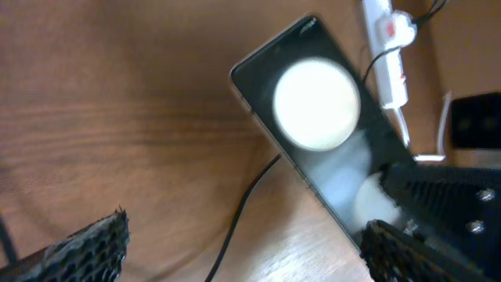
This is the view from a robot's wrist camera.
Counting only the direction the gripper points, the phone at pixel [337, 169] is ahead of the jaw tips by 2.5 inches.
